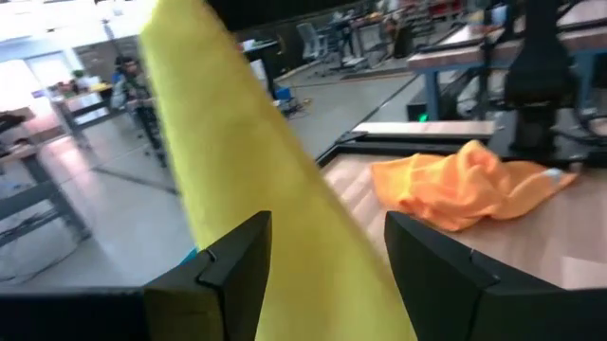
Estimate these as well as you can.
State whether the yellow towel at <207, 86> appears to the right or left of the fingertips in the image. Left
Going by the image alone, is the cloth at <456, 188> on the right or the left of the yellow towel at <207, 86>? Right
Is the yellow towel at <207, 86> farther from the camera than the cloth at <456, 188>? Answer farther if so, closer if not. Closer
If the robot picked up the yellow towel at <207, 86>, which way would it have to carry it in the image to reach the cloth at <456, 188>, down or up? Down
